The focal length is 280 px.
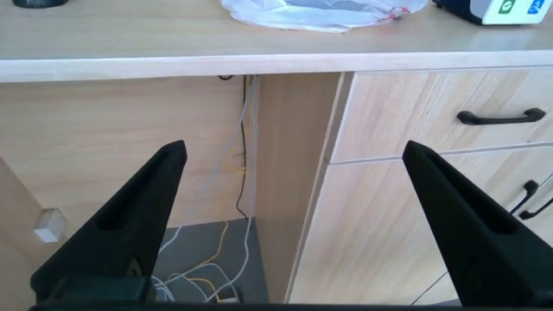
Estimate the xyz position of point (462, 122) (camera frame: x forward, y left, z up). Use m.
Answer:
(0.347, -0.223, 0.048)

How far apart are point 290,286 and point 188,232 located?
2.188 ft

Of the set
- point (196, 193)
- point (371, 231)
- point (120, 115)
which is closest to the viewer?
point (371, 231)

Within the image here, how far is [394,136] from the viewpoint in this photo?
1.114 ft

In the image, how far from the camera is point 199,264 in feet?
3.64

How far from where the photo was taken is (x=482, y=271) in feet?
0.27

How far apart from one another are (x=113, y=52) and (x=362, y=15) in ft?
0.81

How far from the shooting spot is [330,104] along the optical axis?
0.32m

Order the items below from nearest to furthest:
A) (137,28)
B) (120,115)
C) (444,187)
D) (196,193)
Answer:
(444,187)
(137,28)
(120,115)
(196,193)

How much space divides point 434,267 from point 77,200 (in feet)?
3.71

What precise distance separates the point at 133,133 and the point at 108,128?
0.217ft

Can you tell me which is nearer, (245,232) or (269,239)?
(269,239)

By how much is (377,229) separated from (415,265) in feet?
0.87

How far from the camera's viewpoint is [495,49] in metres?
0.30

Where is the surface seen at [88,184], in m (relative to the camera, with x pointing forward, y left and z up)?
(0.959, 0.630, -0.075)

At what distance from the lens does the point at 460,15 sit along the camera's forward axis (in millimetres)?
386

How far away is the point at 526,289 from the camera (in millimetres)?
68

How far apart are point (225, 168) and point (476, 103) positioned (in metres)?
0.82

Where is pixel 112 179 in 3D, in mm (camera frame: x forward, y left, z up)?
(965, 552, -59)

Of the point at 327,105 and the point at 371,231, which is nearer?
the point at 327,105

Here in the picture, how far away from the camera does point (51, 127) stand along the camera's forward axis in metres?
0.79

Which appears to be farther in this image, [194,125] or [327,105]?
[194,125]

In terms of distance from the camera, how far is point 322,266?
57.5 cm
